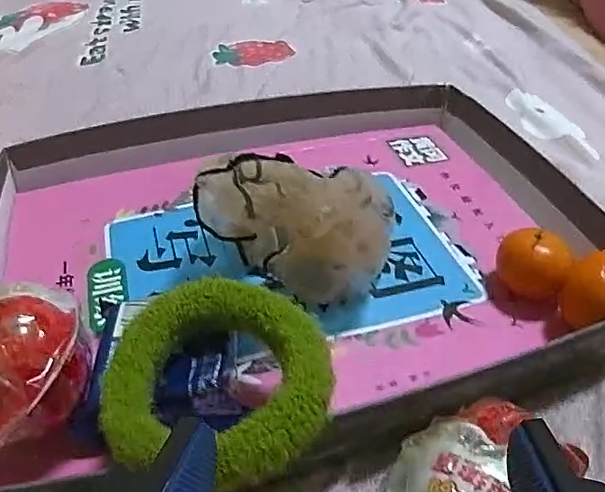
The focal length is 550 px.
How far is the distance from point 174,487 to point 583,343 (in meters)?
0.172

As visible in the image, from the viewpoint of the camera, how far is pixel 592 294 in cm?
20.8

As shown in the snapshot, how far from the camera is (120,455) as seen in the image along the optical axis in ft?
0.455

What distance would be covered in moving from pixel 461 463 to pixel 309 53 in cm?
41.5

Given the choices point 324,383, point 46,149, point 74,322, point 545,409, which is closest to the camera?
point 324,383

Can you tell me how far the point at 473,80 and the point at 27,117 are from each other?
366mm

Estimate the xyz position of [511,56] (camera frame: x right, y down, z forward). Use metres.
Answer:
(0.203, -0.193, 0.505)

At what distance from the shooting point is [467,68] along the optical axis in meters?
0.472

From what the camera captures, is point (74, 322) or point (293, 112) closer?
point (74, 322)

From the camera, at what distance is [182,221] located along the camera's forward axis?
29.0 centimetres

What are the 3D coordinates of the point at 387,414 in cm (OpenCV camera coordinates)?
(2.7, 5.5, 17.5)

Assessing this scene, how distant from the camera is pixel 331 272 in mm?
230

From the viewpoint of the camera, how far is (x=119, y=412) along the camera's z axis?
14.6 cm

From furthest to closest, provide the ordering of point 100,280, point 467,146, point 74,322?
point 467,146 > point 100,280 > point 74,322

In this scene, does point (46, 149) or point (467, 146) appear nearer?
point (46, 149)

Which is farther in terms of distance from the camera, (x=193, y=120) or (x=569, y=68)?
(x=569, y=68)

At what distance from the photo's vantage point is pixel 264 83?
428 millimetres

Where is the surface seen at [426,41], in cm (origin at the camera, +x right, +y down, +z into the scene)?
(11.8, -20.4, 51.4)

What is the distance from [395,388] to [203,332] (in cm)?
7.7

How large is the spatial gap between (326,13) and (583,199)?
391mm

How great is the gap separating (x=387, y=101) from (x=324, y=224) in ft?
0.604

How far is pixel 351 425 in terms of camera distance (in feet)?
0.562

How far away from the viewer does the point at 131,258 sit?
0.268 m
